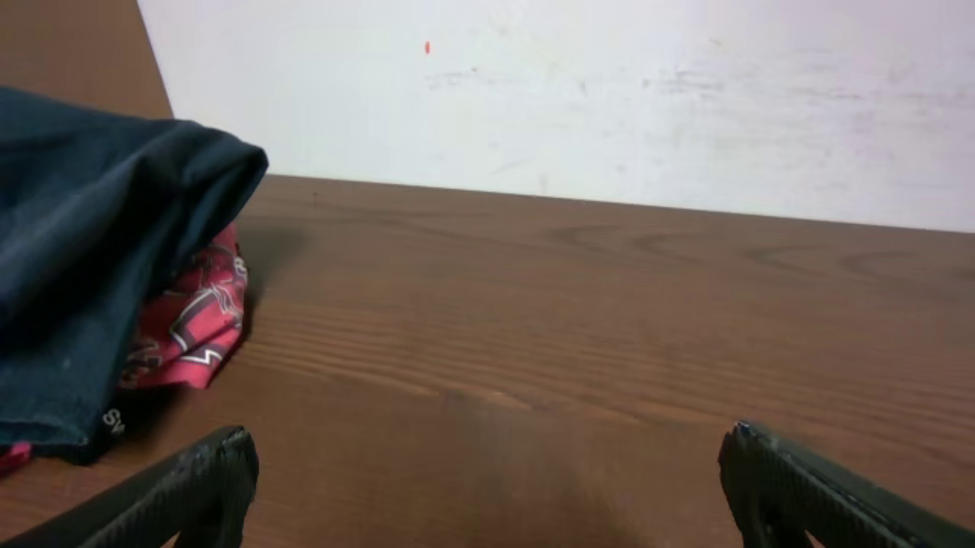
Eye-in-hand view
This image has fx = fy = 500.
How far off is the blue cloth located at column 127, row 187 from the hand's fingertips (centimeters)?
Approximately 28.9 cm

